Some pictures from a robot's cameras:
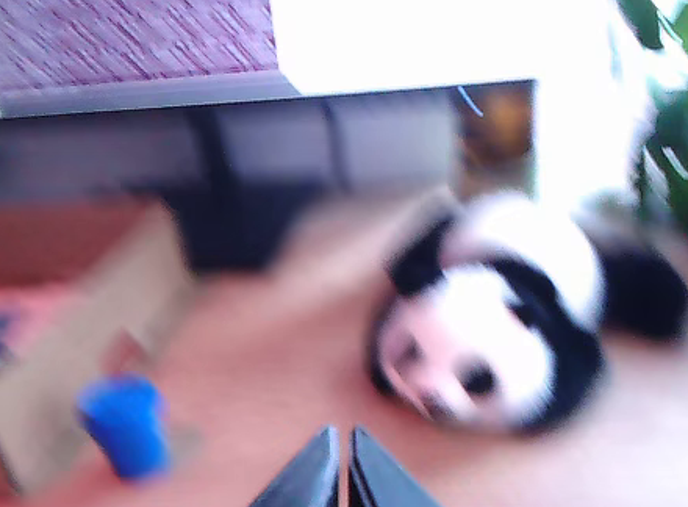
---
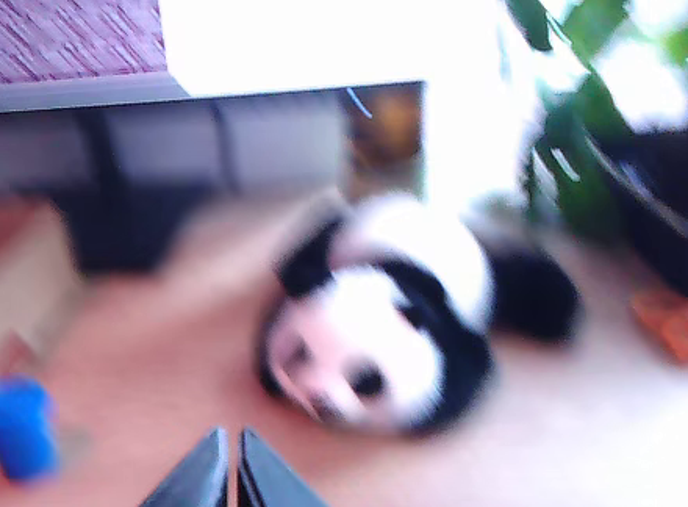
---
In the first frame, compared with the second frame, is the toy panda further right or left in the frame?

Right

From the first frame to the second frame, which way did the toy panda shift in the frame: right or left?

Left

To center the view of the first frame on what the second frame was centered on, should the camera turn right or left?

Right

